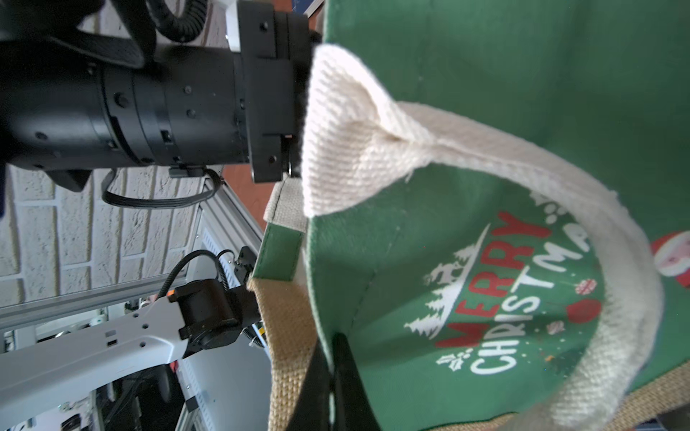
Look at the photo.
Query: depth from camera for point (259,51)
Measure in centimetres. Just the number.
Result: 11.4
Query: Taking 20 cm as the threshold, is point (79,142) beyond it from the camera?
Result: no
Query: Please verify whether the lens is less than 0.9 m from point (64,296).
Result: yes
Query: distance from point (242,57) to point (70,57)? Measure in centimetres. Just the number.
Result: 8.2
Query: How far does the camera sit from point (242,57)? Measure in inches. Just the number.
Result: 4.5
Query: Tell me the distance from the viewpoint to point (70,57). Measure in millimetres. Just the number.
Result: 114
